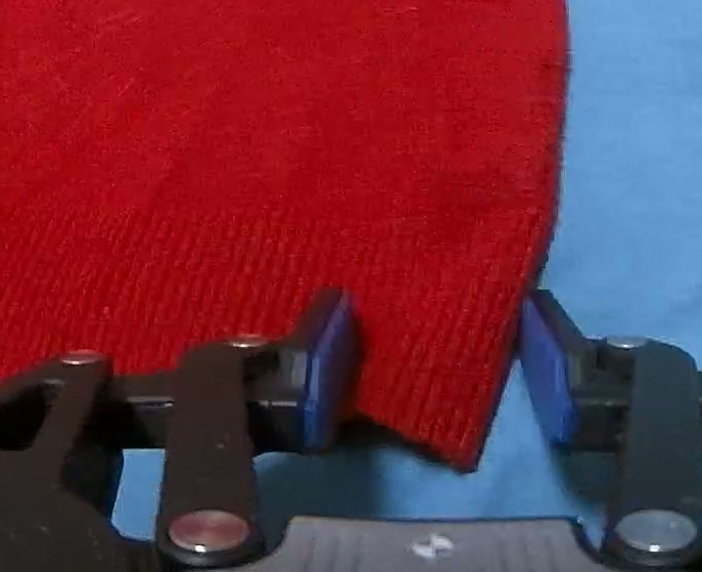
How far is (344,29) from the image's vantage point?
203 mm

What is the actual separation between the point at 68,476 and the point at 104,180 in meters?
0.112

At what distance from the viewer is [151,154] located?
0.573 feet

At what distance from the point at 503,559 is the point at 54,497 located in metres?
0.041

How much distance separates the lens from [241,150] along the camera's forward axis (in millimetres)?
171

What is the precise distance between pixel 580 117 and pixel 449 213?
2.07 inches

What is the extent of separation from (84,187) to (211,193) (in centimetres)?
3.4

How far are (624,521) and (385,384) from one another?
0.077 m

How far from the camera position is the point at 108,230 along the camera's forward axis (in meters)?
0.167

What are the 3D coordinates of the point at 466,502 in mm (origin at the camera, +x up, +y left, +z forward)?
(-39, -20, 132)

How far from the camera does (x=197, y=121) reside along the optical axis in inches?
7.02

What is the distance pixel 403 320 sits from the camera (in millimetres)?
144

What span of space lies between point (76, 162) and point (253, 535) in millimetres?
139

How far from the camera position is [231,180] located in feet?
0.550

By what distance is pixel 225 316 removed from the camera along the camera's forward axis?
0.496 ft

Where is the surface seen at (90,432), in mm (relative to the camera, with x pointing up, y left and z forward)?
(-18, 31, 86)

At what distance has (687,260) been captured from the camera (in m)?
0.160

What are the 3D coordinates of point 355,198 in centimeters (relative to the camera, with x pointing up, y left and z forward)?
(1.9, -0.1, 16.1)
